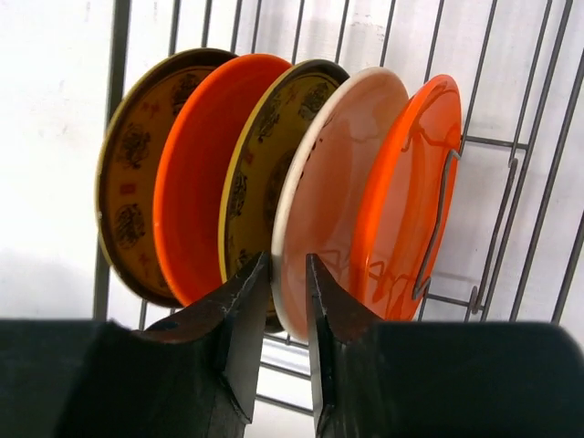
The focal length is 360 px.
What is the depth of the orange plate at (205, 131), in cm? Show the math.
Actual size ≈ 11.3 cm
Edge pixels: (170, 287), (243, 55)
Size in pixels = √((243 - 170)² + (287 - 55)²) = 243 px
Distance from the camera = focal length × actual size / size in pixels = 360 × 11.3 / 243 = 16.7 cm
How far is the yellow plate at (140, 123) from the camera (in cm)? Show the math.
Actual size ≈ 11.6 cm
Edge pixels: (128, 286), (179, 53)
Size in pixels = √((179 - 128)² + (286 - 53)²) = 239 px
Distance from the camera = focal length × actual size / size in pixels = 360 × 11.6 / 239 = 17.5 cm
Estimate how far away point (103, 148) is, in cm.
15.3
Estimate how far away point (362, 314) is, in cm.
8.5
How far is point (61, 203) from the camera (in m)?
0.330
